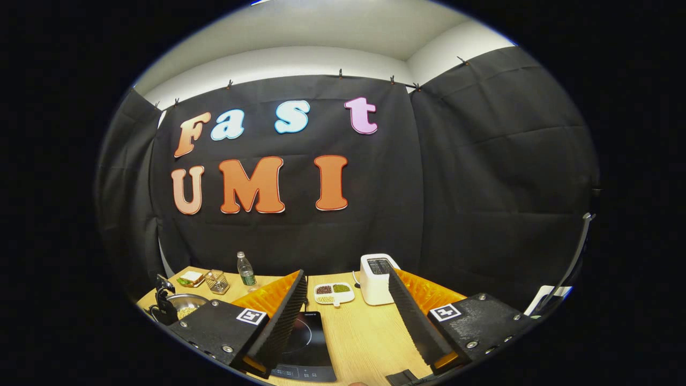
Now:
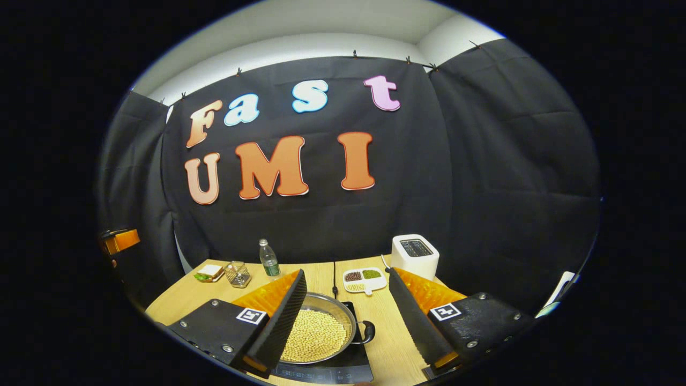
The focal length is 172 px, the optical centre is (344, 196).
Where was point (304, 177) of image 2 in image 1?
[281, 196]
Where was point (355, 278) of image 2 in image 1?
[325, 291]
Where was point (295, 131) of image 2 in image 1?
[275, 151]
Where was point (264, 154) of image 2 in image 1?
[245, 171]
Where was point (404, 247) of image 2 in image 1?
[371, 265]
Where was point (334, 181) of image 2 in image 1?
[309, 201]
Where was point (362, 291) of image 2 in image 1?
[330, 303]
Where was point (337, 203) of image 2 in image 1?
[311, 222]
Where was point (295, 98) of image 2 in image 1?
[277, 118]
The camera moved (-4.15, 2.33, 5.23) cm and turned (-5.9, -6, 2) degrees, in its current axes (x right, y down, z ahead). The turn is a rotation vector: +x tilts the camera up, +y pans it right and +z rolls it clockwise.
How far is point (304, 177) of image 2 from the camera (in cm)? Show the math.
In image 1: (281, 196)
Lens distortion: small
Without the rotation = (281, 196) rotated by (5.9, 6, -2) degrees = (300, 180)
Parallax in x = 300 - 304 = -4 px, too small to triangulate
Depth ≈ 77.3 cm
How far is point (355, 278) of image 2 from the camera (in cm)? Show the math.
In image 1: (325, 291)
Lens distortion: too large to triangulate
Depth ≈ 59.3 cm
